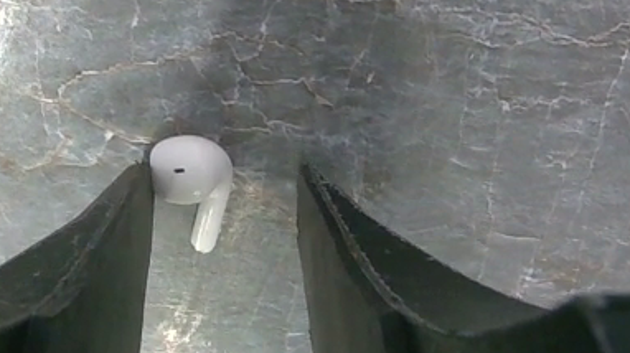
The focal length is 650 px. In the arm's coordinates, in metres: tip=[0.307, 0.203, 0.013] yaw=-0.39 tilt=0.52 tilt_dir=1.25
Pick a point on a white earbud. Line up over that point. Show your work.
White earbud: pixel (190, 165)
Where the gripper would land: (224, 181)
Error right in the image ≈ -0.007 m
Error up in the image ≈ 0.005 m
Image right, in the arm's axes = (cos(yaw), sin(yaw)) = (cos(-0.39), sin(-0.39)) = (0.925, -0.380)
Image up, in the arm's axes = (-sin(yaw), cos(yaw)) = (0.380, 0.925)
Move = error right × image right + error up × image up = -0.007 × (0.925, -0.380) + 0.005 × (0.380, 0.925) = (-0.005, 0.007) m
New position = tip + move = (0.307, 0.203) + (-0.005, 0.007) = (0.302, 0.210) m
Distance to move = √((-0.005)² + 0.007²) = 0.009 m
Lined up already (within 0.02 m)? 0.009 < 0.02, so yes
